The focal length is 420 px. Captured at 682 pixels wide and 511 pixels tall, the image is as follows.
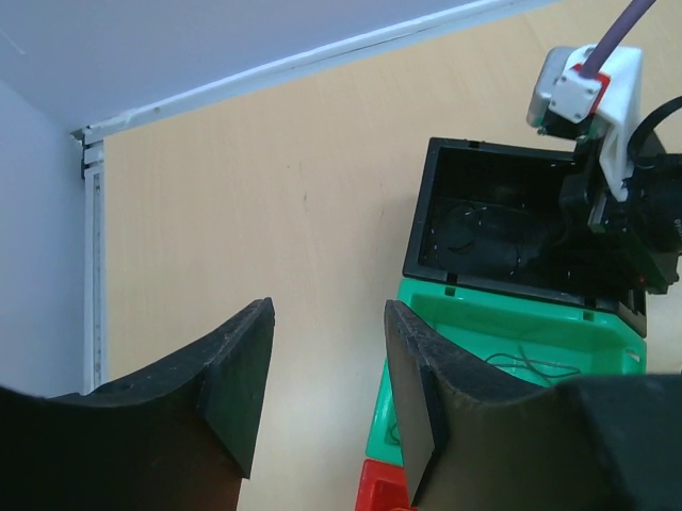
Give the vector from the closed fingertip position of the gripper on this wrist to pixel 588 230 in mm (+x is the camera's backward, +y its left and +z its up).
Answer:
(-97, -152, 35)

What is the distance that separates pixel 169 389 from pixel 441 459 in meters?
0.047

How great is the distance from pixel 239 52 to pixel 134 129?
0.499ft

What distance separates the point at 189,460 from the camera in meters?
0.071

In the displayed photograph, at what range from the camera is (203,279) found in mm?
405

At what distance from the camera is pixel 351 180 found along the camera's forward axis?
1.375 feet

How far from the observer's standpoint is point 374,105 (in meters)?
0.447

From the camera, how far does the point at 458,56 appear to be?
1.491 ft

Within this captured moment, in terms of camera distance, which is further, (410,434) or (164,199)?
(164,199)

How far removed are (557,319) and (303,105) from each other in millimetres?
339

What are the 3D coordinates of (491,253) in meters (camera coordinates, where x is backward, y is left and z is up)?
(-0.367, -0.130, 0.007)

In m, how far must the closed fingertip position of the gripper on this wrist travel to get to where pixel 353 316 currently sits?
0.223

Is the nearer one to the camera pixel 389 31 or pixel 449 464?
pixel 449 464

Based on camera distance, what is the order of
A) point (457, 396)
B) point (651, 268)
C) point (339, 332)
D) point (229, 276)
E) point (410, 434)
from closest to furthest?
point (457, 396), point (410, 434), point (651, 268), point (339, 332), point (229, 276)

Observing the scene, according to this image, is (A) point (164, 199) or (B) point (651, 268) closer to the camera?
(B) point (651, 268)

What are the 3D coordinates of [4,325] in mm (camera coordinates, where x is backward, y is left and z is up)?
(-355, 292, -55)

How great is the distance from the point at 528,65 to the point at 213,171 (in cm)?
35.3

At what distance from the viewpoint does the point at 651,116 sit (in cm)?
21.6

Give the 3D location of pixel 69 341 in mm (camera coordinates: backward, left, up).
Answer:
(-416, 276, -80)

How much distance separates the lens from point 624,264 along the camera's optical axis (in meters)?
0.260

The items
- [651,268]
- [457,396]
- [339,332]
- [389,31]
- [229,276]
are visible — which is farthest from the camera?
[389,31]

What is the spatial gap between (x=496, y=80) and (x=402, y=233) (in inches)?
7.92

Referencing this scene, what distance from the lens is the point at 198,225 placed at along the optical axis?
1.402ft

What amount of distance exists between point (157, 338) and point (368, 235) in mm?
221

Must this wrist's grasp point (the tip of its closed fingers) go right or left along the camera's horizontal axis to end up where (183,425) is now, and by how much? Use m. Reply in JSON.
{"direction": "left", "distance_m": 0.021}

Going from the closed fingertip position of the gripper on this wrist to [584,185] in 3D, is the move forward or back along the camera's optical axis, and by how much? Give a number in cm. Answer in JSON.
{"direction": "forward", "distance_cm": 8.6}

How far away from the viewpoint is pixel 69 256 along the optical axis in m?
0.450
